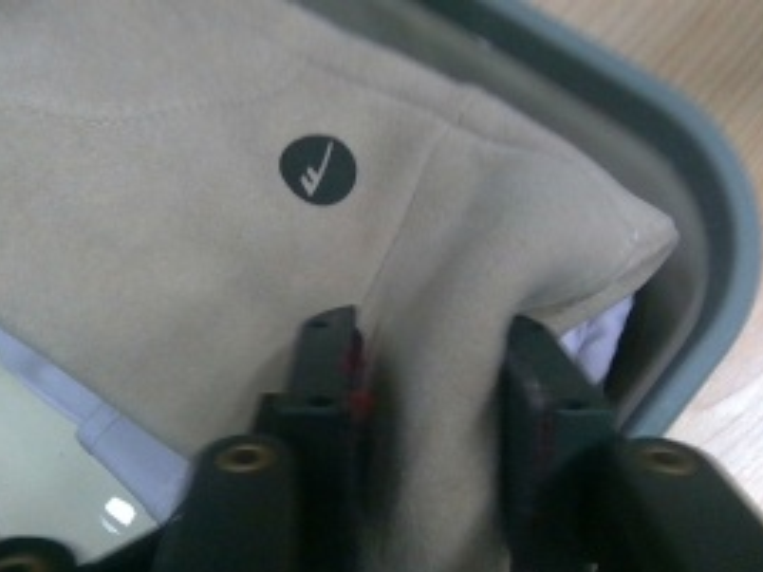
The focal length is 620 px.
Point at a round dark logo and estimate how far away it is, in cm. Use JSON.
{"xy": [317, 163], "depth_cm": 12.2}
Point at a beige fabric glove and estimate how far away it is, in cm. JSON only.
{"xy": [172, 175], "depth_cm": 12.1}
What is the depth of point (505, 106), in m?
0.118
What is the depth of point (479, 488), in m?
0.087
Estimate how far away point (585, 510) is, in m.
0.076
